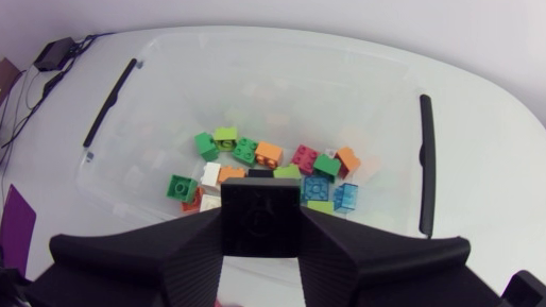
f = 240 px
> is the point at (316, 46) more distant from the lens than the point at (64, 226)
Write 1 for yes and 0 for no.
0
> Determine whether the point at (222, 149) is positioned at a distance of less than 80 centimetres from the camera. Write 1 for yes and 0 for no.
1
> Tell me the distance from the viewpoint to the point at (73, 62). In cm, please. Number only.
54.5
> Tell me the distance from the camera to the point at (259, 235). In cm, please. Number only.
9.2
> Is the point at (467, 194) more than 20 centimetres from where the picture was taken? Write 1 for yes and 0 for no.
1
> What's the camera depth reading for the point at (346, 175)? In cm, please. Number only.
30.1
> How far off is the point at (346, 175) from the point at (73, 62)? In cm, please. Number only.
84.5
